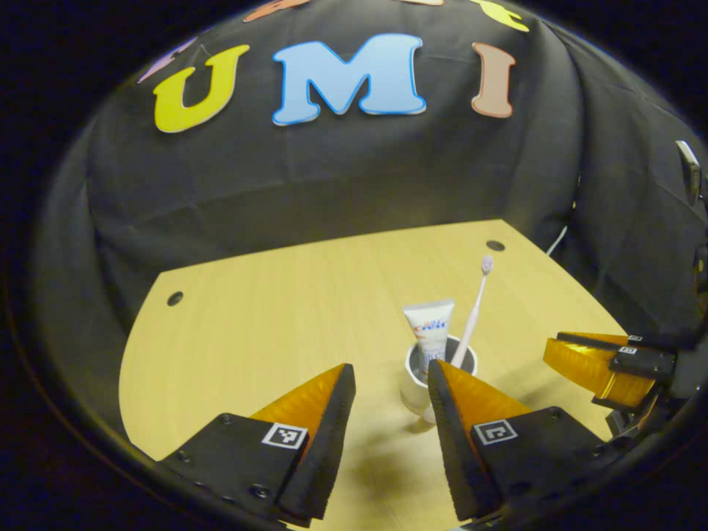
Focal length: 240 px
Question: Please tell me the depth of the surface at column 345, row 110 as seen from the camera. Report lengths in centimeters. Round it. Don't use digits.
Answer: Forty-nine centimetres

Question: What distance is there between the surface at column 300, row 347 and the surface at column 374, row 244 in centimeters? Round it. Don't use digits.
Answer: Thirty-nine centimetres

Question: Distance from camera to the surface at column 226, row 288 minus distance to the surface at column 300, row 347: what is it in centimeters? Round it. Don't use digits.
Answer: Fifteen centimetres

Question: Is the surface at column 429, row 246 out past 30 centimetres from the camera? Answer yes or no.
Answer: Yes

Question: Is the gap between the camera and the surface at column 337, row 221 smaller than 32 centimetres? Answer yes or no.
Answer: No

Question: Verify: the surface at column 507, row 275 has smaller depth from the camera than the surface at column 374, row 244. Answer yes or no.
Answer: Yes

